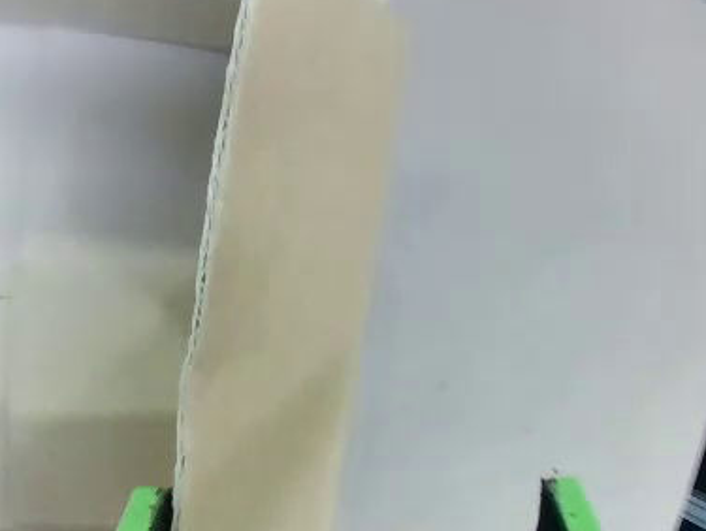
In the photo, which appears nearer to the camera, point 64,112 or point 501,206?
point 64,112

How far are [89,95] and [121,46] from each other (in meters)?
0.027

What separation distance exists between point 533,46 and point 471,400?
0.216 m

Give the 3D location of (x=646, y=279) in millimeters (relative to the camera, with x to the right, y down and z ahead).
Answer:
(209, 8, 455)

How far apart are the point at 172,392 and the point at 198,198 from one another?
0.096m

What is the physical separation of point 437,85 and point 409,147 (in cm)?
3.8

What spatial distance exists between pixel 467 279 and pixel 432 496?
138mm

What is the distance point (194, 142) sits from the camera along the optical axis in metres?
0.308

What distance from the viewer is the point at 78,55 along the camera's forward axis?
0.916 ft

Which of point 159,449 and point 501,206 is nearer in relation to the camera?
point 159,449

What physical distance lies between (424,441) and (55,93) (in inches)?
10.98

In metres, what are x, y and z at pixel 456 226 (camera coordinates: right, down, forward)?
(0.058, -0.022, 0.380)

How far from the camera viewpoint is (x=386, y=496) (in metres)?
0.392

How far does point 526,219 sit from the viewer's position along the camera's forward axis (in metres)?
0.399

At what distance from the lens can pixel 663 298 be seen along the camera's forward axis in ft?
1.533

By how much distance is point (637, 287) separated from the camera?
1.484 feet

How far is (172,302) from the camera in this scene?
31.6 cm

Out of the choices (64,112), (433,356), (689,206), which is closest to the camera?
(64,112)

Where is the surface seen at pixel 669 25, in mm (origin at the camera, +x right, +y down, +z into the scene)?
(224, -172, 430)

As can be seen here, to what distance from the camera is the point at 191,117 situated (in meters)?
0.306

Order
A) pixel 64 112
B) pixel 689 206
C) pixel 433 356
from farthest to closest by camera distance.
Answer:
pixel 689 206, pixel 433 356, pixel 64 112

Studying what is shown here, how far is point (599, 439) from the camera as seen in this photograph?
46.4 centimetres

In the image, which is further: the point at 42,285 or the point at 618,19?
the point at 618,19
